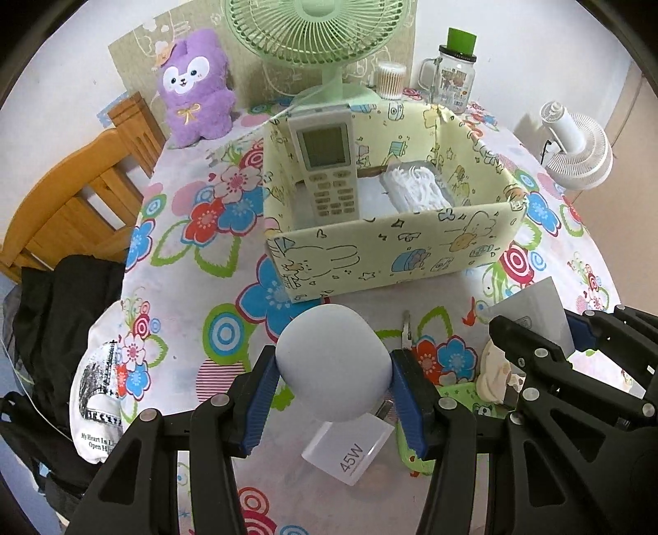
Answer this for the image: the point at column 202, row 241 closer to the camera than the point at column 230, row 167? Write 1 for yes and 0 for no.
1
Between the point at column 156, row 347 and the point at column 344, row 458, which is at greater depth?
The point at column 156, row 347.
Along the viewing direction, how far away is the point at column 453, row 317? No need to be exact.
Approx. 8 inches.
What's the depth of the point at column 458, row 306 in this frame? No need to be exact.
Approx. 8 inches.
For this image, determine the depth of the point at column 198, row 177. No need to be exact.
Approx. 12 inches.
Distance between the point at column 202, row 241 and the point at column 230, row 167 please
No need to be exact.
Approx. 5 inches.
